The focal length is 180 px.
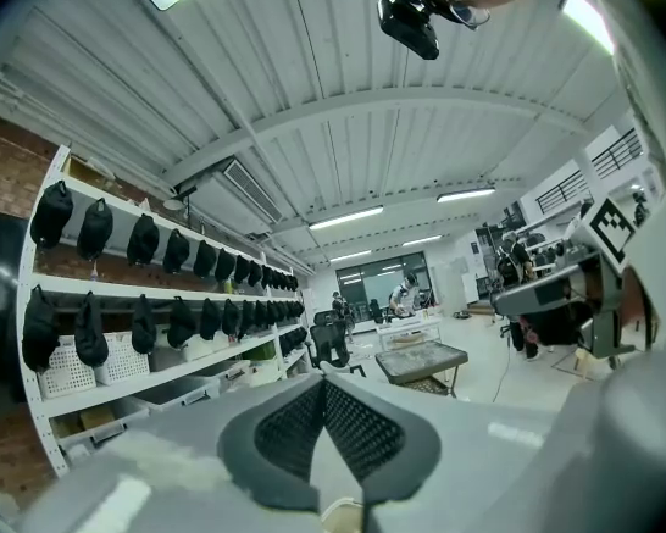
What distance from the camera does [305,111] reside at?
1.265m

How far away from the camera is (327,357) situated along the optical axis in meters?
2.252

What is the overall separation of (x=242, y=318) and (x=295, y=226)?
2.059 m

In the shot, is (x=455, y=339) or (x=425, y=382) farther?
(x=455, y=339)

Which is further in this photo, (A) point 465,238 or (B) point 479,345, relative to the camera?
(A) point 465,238

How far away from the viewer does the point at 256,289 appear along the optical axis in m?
1.949

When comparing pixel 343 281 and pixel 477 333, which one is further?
pixel 343 281

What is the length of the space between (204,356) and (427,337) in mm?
2424

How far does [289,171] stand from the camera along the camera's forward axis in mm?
2055

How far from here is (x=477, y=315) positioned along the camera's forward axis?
4.294 m

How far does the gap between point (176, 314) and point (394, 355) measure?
167.7 cm

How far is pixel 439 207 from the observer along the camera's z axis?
3.660 meters

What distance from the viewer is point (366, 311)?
493.9 cm

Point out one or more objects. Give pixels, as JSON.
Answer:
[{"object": "bin", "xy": [344, 527]}]

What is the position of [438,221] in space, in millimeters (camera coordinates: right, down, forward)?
(2711, -1180, 4409)

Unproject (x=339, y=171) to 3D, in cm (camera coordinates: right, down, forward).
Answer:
(10.0, -122.7, 224.8)

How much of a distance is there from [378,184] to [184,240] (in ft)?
8.529

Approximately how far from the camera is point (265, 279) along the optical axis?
6.180 feet
